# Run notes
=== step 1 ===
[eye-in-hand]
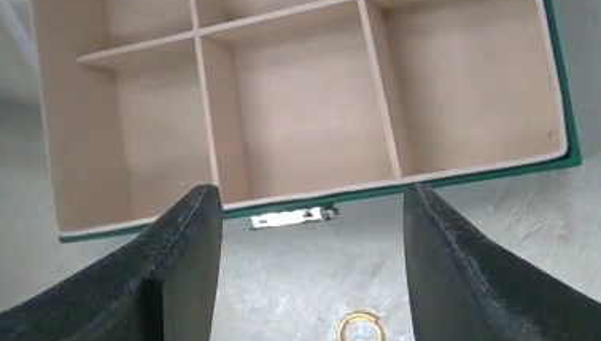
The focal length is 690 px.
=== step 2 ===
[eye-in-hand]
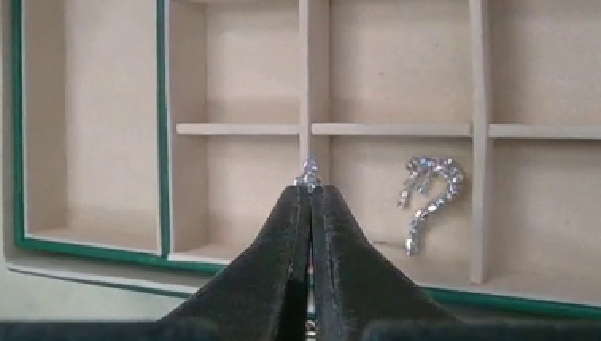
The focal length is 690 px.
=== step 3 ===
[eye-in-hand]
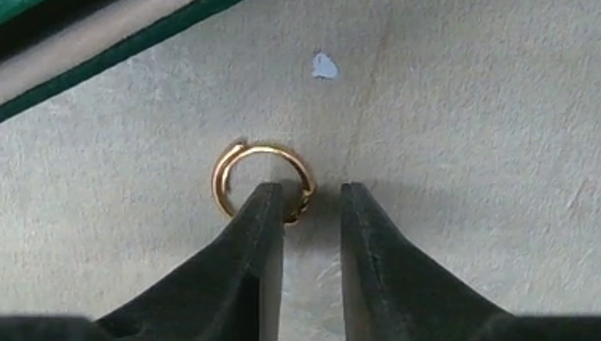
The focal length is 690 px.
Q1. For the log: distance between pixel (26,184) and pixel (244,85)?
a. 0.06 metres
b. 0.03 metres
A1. a

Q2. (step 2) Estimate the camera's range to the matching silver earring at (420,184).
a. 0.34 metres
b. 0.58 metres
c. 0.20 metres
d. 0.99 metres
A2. c

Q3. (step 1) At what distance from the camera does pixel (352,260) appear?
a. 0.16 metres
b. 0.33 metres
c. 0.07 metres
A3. b

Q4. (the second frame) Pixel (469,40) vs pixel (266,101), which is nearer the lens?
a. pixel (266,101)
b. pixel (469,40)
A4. b

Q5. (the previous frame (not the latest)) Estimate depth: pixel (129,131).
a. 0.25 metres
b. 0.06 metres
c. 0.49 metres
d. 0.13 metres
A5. a

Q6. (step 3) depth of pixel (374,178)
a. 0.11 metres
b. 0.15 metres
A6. b

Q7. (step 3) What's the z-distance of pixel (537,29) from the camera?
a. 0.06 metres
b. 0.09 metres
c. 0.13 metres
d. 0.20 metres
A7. c

